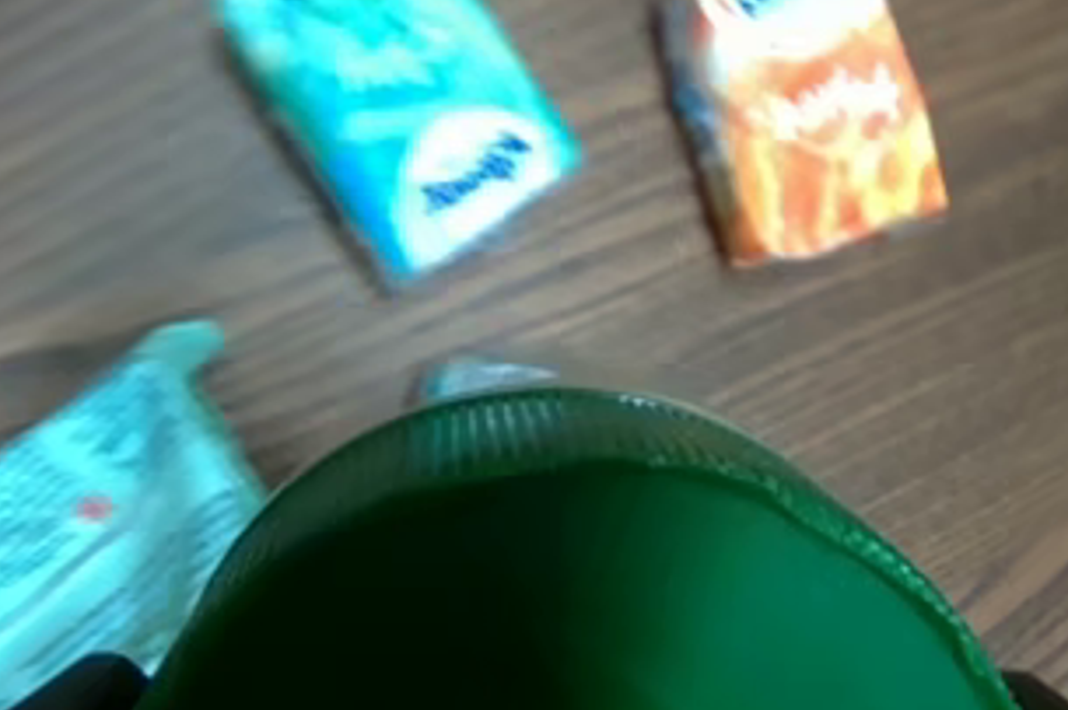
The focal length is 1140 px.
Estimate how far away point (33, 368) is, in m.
0.254
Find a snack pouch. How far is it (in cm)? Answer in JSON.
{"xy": [50, 564], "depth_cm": 23.2}
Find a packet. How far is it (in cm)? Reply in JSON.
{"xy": [393, 78], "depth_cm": 24.9}
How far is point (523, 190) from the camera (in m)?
0.257
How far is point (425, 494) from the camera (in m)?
0.073
